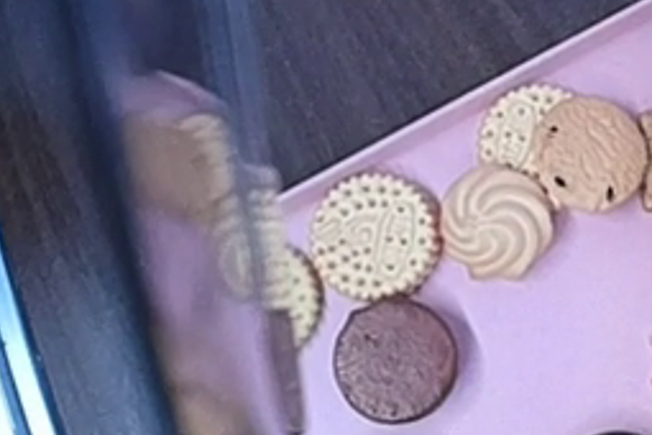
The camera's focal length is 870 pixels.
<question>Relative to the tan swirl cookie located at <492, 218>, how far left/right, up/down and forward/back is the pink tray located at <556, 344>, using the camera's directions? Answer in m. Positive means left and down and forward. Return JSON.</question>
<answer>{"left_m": -0.024, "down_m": 0.045, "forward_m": -0.001}</answer>
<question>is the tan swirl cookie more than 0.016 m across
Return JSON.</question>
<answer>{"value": true}</answer>
